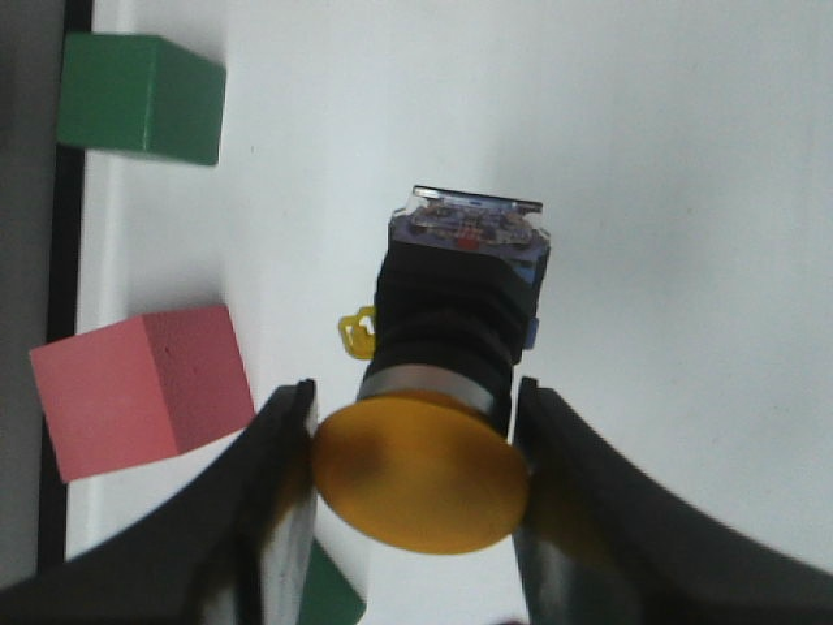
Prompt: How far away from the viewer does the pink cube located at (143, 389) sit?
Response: 25.8 cm.

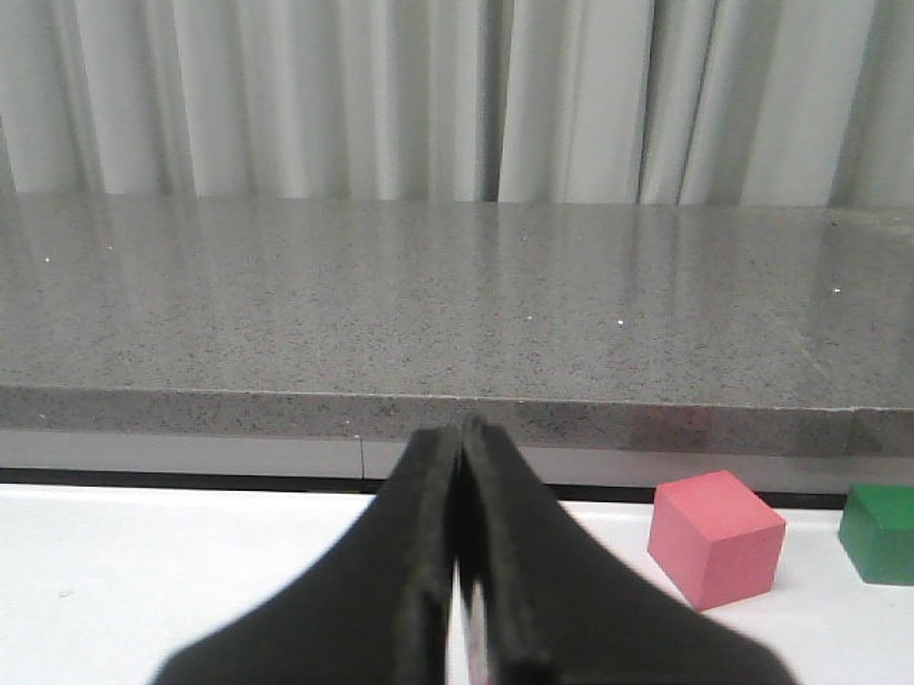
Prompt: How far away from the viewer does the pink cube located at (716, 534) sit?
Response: 45.5 cm.

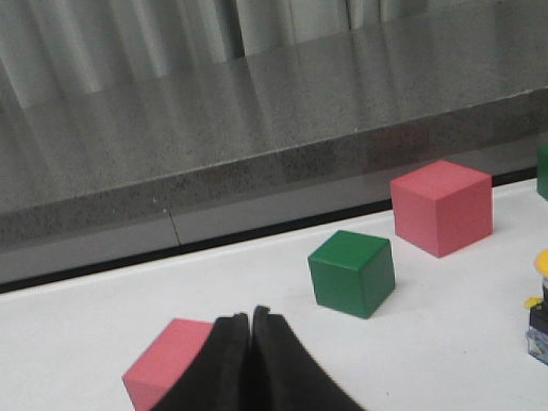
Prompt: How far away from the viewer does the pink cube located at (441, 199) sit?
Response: 44.1 cm.

